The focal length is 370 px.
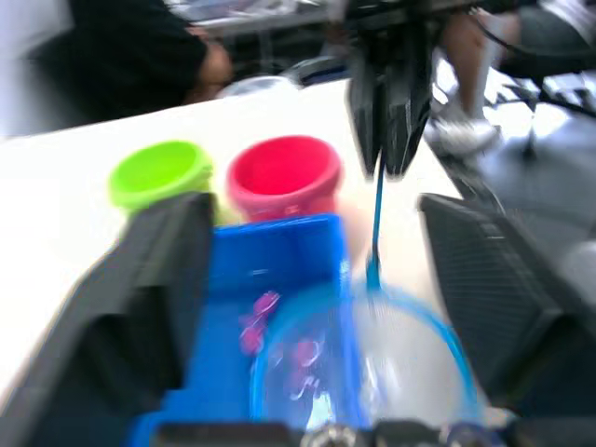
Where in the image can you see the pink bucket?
(284, 171)

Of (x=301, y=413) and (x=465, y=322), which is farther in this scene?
(x=301, y=413)

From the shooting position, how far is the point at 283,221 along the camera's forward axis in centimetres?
30.4

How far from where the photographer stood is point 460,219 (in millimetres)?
78

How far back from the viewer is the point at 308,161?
0.392m

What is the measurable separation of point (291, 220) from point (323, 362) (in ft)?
0.370

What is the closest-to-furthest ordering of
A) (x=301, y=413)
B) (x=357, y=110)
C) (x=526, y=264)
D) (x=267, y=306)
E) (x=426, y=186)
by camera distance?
1. (x=526, y=264)
2. (x=357, y=110)
3. (x=301, y=413)
4. (x=267, y=306)
5. (x=426, y=186)

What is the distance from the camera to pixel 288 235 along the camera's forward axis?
0.996 feet

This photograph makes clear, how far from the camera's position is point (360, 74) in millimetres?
187

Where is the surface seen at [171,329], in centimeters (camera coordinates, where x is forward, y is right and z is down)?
(6.5, -2.2, 1.9)

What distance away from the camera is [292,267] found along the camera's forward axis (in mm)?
320

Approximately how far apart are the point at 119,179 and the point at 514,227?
41.3cm

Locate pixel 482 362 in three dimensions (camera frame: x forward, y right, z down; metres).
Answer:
(0.070, 0.036, 0.027)

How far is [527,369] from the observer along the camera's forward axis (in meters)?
0.063

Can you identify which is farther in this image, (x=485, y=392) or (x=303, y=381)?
(x=303, y=381)

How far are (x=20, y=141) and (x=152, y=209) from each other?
0.873 meters

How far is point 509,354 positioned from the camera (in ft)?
0.207

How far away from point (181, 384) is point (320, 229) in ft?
0.766
